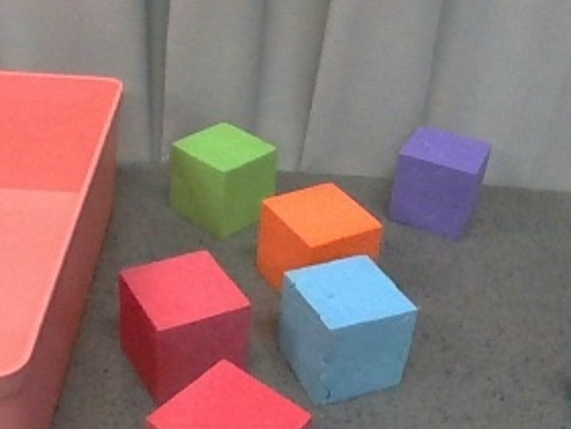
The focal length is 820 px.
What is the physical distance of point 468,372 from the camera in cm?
53.0

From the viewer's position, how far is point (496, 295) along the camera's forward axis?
0.607 meters

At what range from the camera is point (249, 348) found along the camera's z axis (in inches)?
20.79

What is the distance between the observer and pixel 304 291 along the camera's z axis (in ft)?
1.592

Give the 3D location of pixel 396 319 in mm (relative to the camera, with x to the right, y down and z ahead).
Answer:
(64, 61, 477)

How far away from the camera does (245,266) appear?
0.606 metres

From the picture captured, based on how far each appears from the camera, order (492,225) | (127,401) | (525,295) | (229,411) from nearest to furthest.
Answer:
1. (229,411)
2. (127,401)
3. (525,295)
4. (492,225)

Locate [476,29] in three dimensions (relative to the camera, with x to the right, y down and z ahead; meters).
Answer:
(0.155, -0.150, 0.684)

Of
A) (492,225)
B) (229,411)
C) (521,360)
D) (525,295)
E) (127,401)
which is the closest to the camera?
(229,411)

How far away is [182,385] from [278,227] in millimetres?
135

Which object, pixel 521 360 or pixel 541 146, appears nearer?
pixel 521 360

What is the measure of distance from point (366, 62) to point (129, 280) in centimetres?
30.5

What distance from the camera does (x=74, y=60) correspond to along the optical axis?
679 millimetres

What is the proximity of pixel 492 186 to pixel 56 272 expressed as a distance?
460 mm

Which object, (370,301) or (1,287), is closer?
(370,301)

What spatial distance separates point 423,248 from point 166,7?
28.6cm

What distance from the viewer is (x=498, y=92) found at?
707 millimetres

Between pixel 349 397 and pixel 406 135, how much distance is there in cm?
29.5

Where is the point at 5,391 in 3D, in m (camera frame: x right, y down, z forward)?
(-0.124, 0.078, 0.348)

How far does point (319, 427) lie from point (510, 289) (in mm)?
216

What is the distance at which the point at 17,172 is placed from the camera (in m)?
0.657

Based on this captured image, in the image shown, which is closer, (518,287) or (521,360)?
(521,360)

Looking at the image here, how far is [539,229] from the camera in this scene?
2.276 ft
